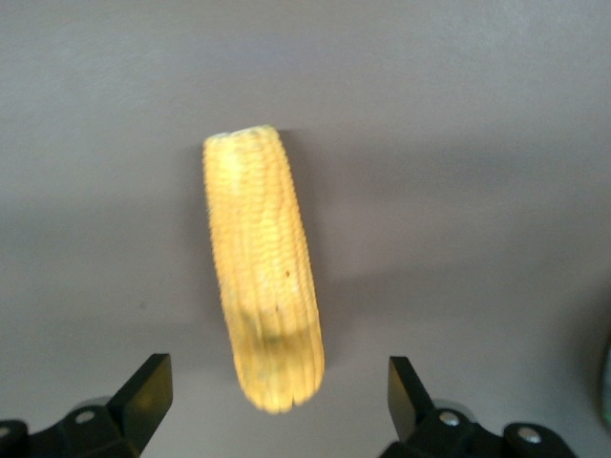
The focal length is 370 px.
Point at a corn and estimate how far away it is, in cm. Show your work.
Pixel: (260, 247)
Endpoints: (218, 278), (309, 262)
Apparent size = √((309 − 218)² + (278 − 262)²) = 92 px
Physical size ≈ 4.7 cm
Distance = focal length × physical size ÷ apparent size = 370 × 4.7 ÷ 92 = 18.9 cm
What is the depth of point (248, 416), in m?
0.256
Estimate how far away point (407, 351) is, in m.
0.248
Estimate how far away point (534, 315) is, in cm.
24.6
